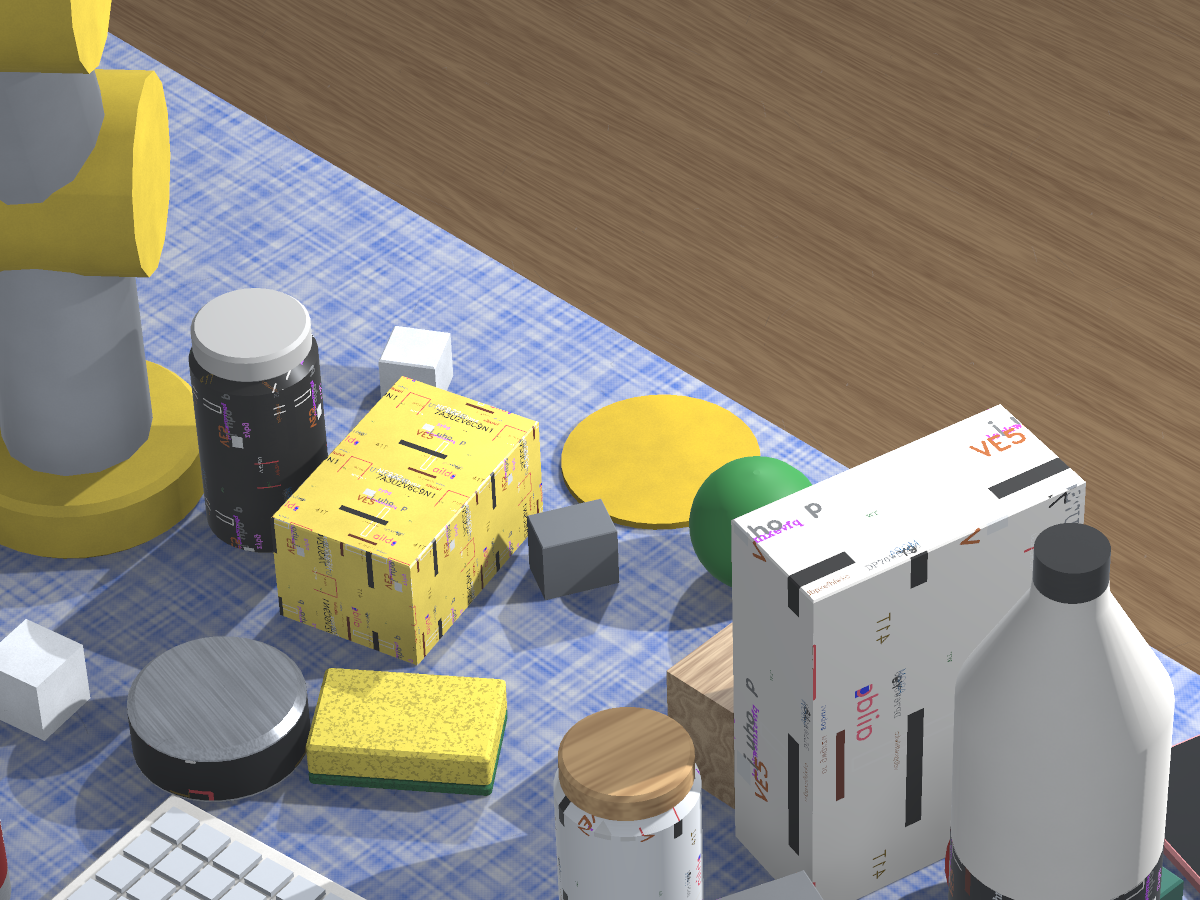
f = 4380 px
distance from the bottle seen at x=1061, y=741 to the cube seen at x=416, y=358 is roughly 0.62 metres
Of the box seen at x=407, y=519 and the bottle seen at x=1061, y=741, the one farther from the camera is the box.
The distance between the lens and the surface at x=980, y=331 is 3.32 metres.
